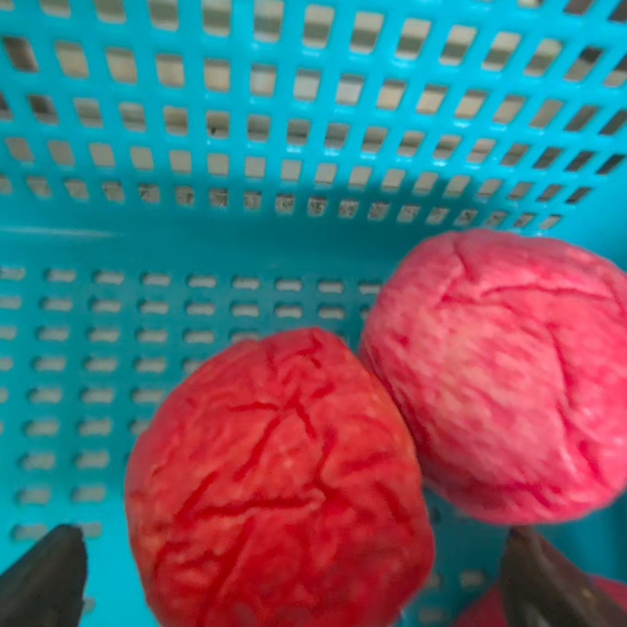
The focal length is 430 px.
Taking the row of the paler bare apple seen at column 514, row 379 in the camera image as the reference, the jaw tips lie below it.
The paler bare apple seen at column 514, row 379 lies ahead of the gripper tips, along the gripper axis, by 11 millimeters.
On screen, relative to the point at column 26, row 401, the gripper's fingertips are lower.
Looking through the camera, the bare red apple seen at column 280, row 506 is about 78 millimeters away.
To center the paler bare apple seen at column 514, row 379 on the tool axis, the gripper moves 45 millimeters to the right and 34 millimeters up.
